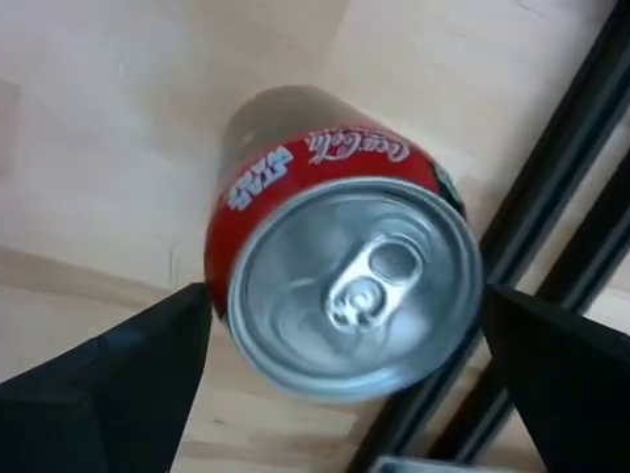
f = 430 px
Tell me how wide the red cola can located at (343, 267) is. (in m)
0.067 meters
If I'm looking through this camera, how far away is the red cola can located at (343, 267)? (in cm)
9.1 centimeters
